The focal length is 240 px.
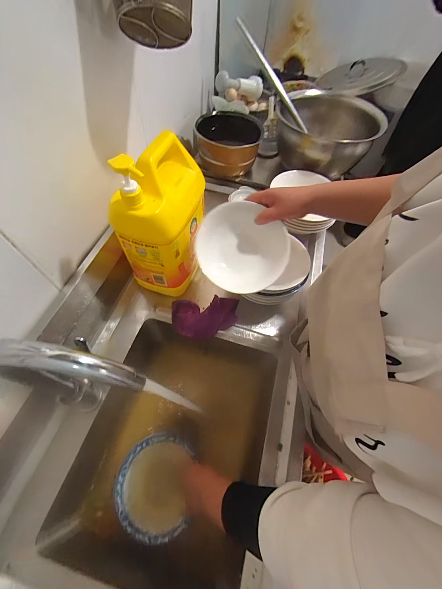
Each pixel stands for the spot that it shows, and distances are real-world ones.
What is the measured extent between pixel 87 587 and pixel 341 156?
1.019m

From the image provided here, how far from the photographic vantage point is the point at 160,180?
392mm

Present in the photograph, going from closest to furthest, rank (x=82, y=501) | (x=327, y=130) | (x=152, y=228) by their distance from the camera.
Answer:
(x=152, y=228)
(x=82, y=501)
(x=327, y=130)

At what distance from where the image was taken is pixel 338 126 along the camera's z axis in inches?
30.42

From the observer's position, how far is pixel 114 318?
54.8cm

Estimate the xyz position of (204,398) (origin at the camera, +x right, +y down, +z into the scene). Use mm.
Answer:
(-41, 263, 613)

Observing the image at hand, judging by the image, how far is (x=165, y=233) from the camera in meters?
0.405

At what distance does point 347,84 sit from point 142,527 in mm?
1778

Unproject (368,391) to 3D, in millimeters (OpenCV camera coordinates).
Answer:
(118, 78, 195)

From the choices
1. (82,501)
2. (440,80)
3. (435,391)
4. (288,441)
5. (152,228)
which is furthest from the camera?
(440,80)

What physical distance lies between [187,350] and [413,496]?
1.749 ft

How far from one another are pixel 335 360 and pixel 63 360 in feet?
0.833

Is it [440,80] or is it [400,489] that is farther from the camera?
[440,80]

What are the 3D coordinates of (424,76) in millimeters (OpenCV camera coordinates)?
(852, -910, 1018)

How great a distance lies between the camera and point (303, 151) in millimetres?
676

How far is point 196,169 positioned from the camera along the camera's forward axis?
1.477ft

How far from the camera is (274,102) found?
32.40 inches

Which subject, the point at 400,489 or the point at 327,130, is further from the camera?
the point at 327,130

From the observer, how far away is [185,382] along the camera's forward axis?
2.051 ft

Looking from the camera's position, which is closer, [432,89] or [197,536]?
[197,536]

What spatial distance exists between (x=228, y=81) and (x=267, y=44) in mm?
866

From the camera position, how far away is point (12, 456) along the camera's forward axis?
1.399 feet

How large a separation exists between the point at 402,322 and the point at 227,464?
0.496m
